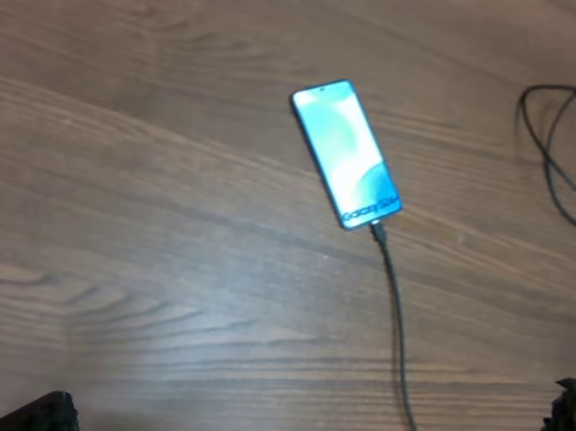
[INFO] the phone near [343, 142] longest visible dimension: 15.5cm
